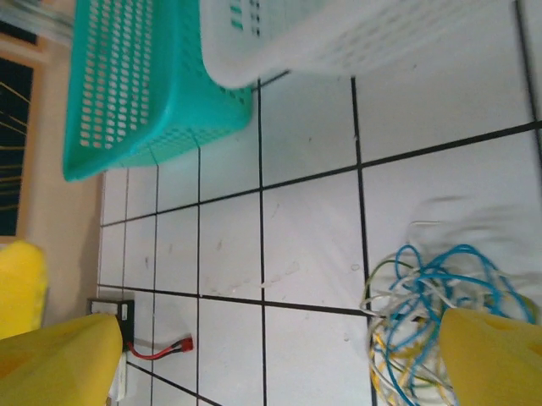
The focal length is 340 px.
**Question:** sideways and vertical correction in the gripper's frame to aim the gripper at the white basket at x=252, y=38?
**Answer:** Move the gripper 1.4 cm left and 7.4 cm up.

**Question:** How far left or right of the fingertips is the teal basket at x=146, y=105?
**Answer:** 17.3 cm left or so.

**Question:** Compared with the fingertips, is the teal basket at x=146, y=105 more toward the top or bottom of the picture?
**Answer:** The teal basket at x=146, y=105 is nearer the top of the picture than the fingertips.

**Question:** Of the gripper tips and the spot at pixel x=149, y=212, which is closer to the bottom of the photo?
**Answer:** The gripper tips are nearer the bottom of the photo than the spot at pixel x=149, y=212.

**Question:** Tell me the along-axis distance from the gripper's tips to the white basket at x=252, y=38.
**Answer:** About 15.9 cm along the axis.

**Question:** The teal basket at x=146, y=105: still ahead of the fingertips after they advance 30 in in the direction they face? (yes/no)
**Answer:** No

